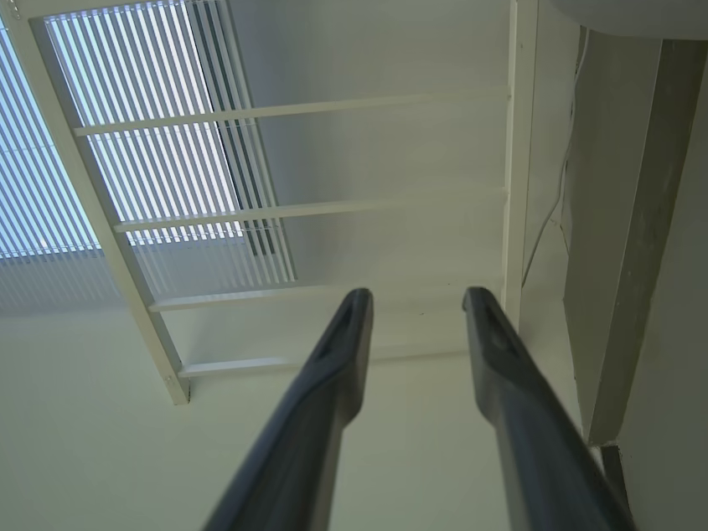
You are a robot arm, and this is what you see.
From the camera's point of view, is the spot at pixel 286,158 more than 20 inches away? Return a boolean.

true

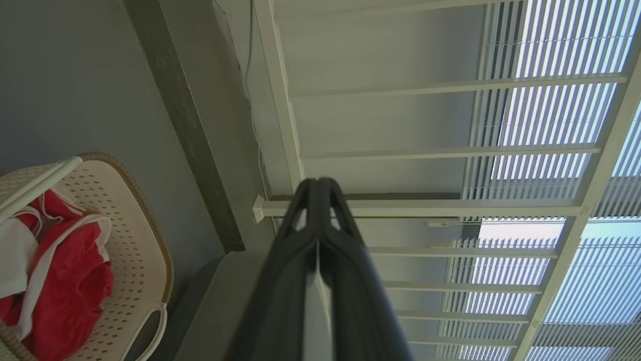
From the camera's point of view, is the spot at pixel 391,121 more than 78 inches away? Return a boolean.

false

